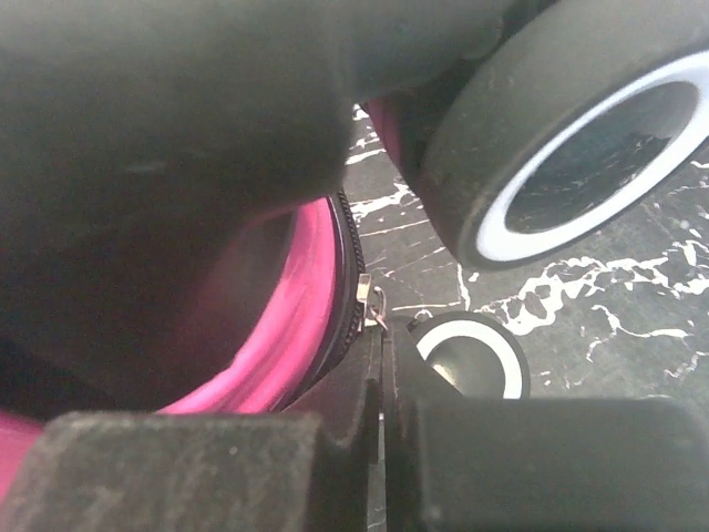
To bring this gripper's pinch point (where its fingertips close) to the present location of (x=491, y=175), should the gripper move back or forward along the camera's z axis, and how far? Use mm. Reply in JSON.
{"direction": "back", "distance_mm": 84}

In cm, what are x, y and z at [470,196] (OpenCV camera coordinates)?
(1.7, -1.0, 6.8)

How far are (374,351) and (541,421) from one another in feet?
0.27

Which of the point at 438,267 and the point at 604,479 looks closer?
the point at 604,479

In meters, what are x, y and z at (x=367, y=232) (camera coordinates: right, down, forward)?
(0.008, -0.019, 0.272)

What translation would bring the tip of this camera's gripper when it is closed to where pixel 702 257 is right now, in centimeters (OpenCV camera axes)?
(19.5, -2.6, 11.7)

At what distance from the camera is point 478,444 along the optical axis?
1.25 inches

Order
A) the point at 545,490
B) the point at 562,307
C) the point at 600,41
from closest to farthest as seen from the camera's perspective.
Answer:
1. the point at 545,490
2. the point at 600,41
3. the point at 562,307

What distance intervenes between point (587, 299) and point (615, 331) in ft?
0.07

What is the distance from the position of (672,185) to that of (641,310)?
0.10m

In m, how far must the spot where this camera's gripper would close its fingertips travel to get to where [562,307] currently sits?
0.14

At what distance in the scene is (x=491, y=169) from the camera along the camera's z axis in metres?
0.06

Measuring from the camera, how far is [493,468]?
31 millimetres

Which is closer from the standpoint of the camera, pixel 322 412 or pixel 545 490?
pixel 545 490

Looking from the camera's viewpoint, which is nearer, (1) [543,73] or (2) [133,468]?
(2) [133,468]

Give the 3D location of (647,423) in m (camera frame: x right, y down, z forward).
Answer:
(0.020, 0.011, 0.032)

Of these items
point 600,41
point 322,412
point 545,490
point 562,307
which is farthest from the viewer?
point 562,307

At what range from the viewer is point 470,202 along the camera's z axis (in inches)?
2.71

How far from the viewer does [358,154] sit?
0.30 metres

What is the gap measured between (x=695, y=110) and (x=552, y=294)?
194 millimetres

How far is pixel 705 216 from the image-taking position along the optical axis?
0.916 feet

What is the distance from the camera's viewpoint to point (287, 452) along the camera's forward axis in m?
0.03

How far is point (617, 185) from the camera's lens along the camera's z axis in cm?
8.7

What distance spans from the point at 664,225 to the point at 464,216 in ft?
0.87

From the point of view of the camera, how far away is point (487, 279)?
0.26m

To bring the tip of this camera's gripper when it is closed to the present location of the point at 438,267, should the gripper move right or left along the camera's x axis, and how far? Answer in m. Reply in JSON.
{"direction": "right", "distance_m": 0.037}
